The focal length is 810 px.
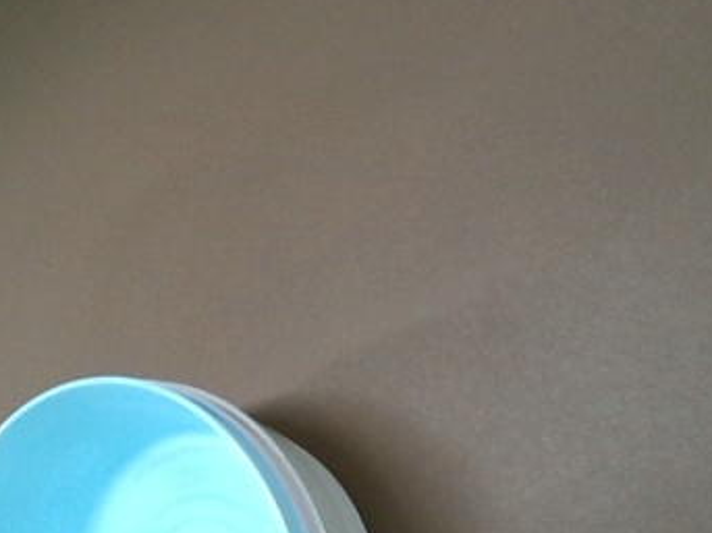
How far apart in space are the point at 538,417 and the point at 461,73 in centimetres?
10.6

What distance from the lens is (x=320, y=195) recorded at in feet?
0.860

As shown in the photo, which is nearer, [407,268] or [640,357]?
[640,357]

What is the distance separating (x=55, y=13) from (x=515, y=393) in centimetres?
25.3

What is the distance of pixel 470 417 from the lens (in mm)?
223

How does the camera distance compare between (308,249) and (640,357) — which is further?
(308,249)

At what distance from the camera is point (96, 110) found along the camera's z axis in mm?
317

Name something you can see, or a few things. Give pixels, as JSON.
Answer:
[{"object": "pale outer wall", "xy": [331, 513]}]

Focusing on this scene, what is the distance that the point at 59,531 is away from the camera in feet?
0.748

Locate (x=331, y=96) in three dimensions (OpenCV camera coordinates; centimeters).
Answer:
(-0.8, -5.6, 26.9)

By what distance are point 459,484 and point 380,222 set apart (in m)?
0.082

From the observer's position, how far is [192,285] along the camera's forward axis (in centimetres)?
27.8

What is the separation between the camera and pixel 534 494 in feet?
0.688

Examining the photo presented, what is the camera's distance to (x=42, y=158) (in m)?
0.326

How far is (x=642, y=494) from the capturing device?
19.8cm

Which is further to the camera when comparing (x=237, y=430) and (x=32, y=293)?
(x=32, y=293)

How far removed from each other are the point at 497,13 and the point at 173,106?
0.403ft

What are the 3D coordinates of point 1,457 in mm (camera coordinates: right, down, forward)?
(-95, 51, 209)
